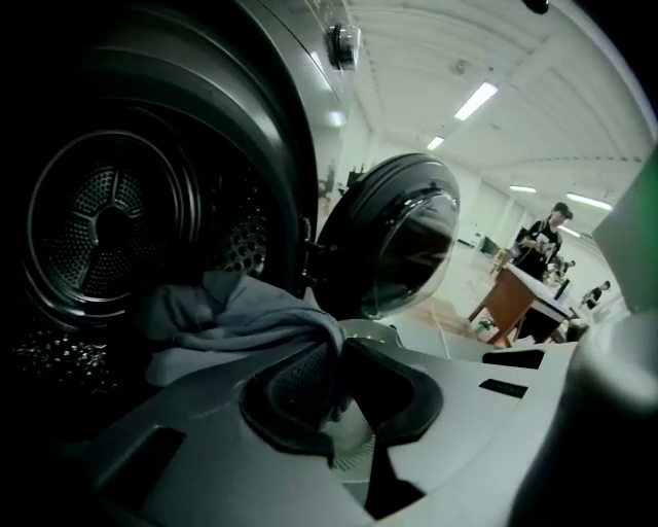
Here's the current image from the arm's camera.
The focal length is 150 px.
the spot at pixel (468, 240)/the spot at pixel (313, 153) farther from lens	spot at pixel (468, 240)
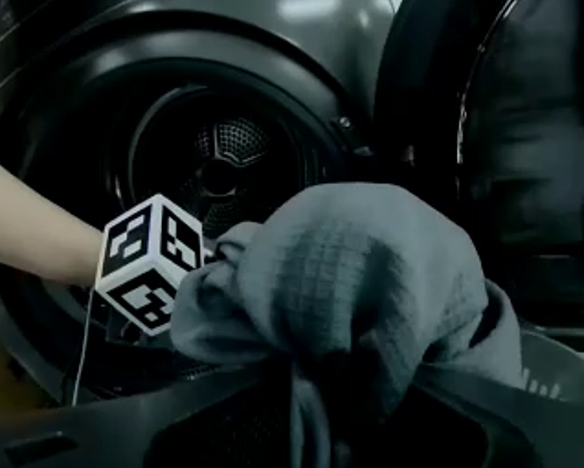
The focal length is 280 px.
the drum at (223, 156)/the spot at pixel (561, 74) farther from lens	drum at (223, 156)
